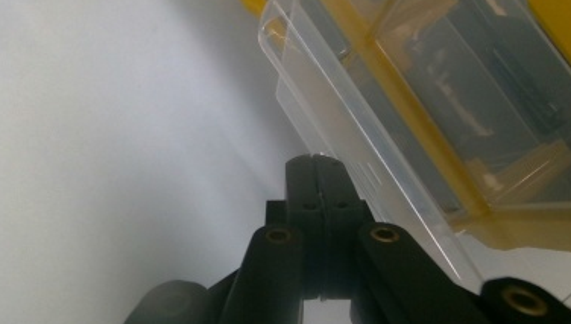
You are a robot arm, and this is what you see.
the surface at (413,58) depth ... 0.188 meters
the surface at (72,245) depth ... 0.262 meters
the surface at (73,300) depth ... 0.256 meters
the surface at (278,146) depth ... 0.292 meters
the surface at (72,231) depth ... 0.263 meters
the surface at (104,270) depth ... 0.262 meters
